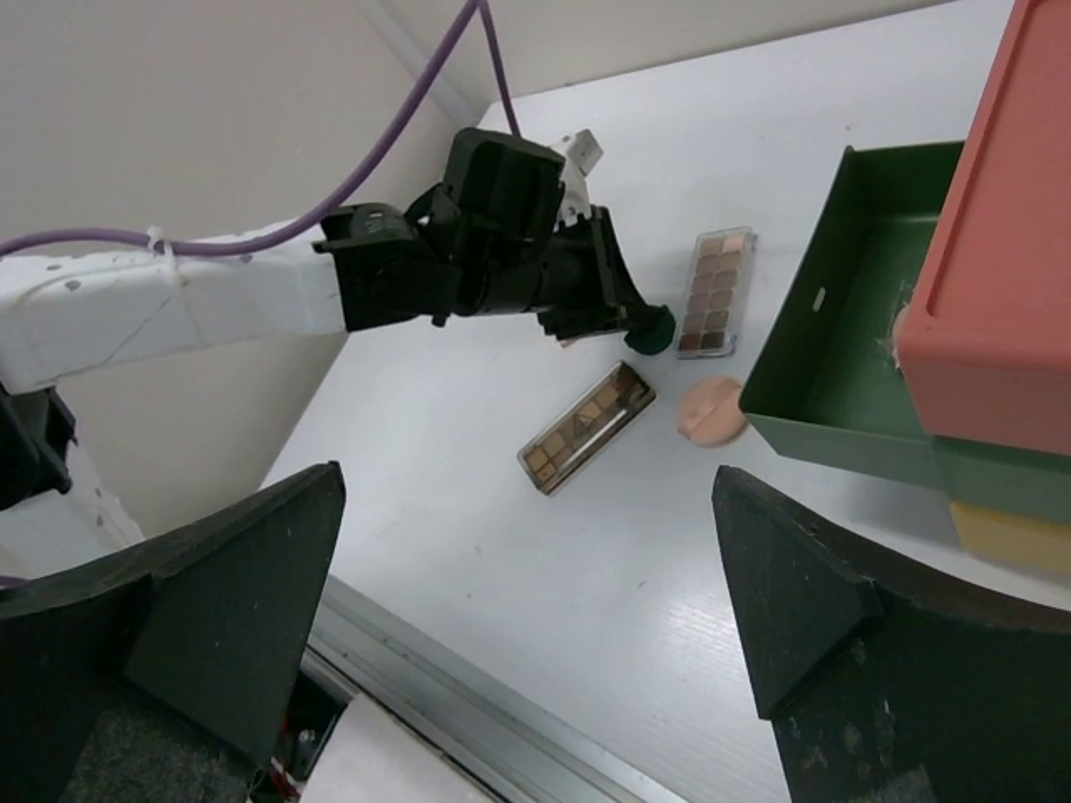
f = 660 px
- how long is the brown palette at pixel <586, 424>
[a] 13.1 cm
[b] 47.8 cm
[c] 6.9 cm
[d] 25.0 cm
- [a] 13.1 cm
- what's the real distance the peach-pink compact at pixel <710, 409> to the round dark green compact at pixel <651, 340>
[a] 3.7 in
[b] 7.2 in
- [a] 3.7 in
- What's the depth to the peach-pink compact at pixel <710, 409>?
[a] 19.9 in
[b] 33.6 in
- [a] 19.9 in
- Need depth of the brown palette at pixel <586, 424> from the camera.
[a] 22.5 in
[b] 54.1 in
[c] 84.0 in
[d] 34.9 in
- [a] 22.5 in
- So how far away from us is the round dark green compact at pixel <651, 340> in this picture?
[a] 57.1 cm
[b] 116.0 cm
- [a] 57.1 cm
